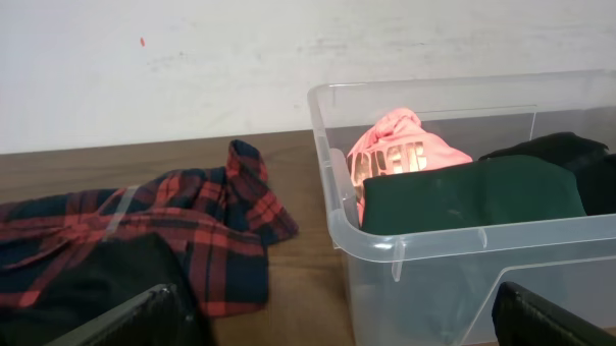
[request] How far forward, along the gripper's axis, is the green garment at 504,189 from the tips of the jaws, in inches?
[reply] Approx. 6.9in.
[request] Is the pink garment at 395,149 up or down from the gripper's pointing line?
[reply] Down.
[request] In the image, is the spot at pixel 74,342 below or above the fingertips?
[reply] Below.
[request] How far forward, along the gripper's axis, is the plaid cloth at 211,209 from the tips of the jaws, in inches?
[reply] Approx. 8.6in.
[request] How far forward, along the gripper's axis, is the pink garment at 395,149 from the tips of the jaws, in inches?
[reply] Approx. 10.9in.
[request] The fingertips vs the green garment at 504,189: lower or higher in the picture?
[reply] Lower.
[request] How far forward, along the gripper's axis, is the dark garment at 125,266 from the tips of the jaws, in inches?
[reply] Approx. 5.0in.
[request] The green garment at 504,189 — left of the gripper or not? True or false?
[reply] False.
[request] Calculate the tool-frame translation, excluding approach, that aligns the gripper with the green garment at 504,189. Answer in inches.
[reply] Right 5.8in, down 2.1in.
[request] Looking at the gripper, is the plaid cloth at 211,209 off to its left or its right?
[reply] Left.
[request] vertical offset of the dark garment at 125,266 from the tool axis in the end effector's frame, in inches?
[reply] Down 3.7in.
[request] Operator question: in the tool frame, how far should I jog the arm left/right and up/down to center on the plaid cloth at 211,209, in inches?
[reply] Left 4.7in, down 3.9in.
